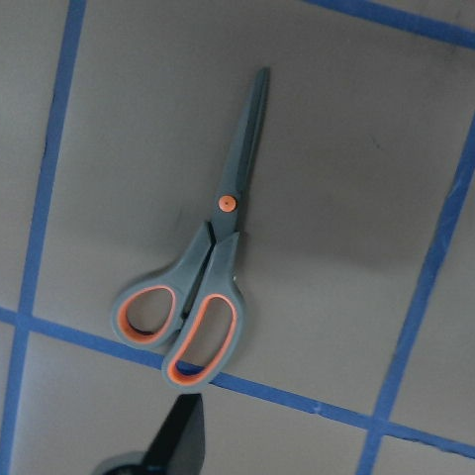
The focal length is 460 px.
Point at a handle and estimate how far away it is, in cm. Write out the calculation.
Location: (217, 286)
Edge pixels: (194, 305), (243, 327)
Apparent size = √((243 − 194)² + (327 − 305)²) = 54 px
Actual size ≈ 3.2 cm
Depth = focal length × actual size / apparent size = 460 × 3.2 / 54 = 27.3 cm
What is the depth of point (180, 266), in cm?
27.6
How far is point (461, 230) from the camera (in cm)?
26.9
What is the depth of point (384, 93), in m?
0.258
